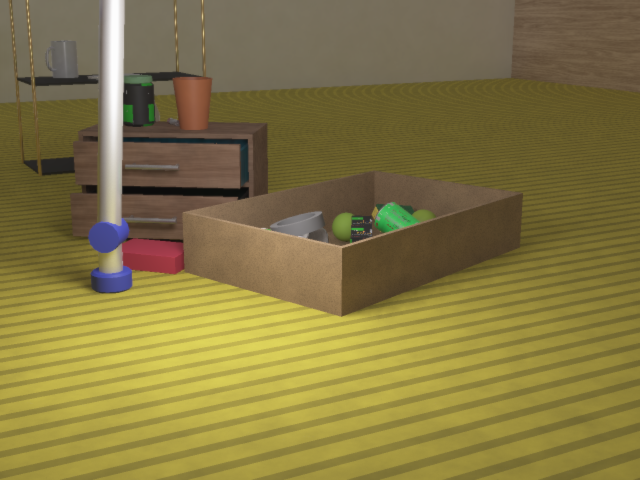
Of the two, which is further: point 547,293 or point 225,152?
point 225,152

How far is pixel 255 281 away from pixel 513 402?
60.6 centimetres

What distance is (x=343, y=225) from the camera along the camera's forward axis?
200.4 cm

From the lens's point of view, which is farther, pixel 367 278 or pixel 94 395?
pixel 367 278

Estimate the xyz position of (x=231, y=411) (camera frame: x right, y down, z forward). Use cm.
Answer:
(-11.5, 22.3, 120.8)

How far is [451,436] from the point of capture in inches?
44.88

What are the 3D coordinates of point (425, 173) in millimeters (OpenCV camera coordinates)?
(323, -204, 2851)

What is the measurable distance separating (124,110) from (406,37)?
3.90 meters

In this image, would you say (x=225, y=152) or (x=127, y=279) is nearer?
(x=127, y=279)

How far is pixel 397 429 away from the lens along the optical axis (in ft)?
3.80

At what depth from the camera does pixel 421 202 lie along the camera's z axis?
214.3 centimetres

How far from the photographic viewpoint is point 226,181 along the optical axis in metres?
2.01

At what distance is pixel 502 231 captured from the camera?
1935mm

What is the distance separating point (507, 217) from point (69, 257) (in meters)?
0.91

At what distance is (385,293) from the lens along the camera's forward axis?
65.08 inches

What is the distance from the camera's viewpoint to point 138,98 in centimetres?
215.6

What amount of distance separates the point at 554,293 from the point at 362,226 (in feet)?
1.24
